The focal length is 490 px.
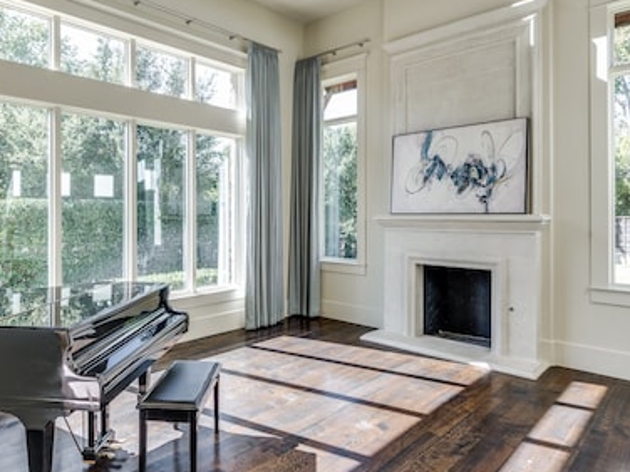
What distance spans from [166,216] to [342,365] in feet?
7.50

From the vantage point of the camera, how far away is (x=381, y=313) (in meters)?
5.76

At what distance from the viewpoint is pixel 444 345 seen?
16.3ft

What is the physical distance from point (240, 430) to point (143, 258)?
2307 mm

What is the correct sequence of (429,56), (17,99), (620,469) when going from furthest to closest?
(429,56) → (17,99) → (620,469)

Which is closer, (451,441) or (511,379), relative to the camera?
(451,441)

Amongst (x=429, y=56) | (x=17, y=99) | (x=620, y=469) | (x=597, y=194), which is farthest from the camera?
(x=429, y=56)

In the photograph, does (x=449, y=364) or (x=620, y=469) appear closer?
(x=620, y=469)

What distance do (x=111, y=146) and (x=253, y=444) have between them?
2.97 metres

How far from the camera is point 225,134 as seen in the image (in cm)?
543

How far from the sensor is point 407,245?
17.1ft

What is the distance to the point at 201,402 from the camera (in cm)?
234

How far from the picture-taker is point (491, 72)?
4.80 m

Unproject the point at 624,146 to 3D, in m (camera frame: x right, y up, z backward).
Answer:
(2.49, 0.74, -4.31)

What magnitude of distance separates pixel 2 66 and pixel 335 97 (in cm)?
375

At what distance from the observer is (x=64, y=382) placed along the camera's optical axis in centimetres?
183

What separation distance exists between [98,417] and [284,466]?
1286 mm

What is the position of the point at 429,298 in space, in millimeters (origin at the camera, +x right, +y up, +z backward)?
(1178, -658, -5375)

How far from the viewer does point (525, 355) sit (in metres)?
4.52

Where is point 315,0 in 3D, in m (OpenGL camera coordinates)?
(-0.01, 2.73, -5.65)

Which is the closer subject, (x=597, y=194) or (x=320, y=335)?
(x=597, y=194)

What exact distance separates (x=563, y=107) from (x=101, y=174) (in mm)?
4135

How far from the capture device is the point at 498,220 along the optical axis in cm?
457
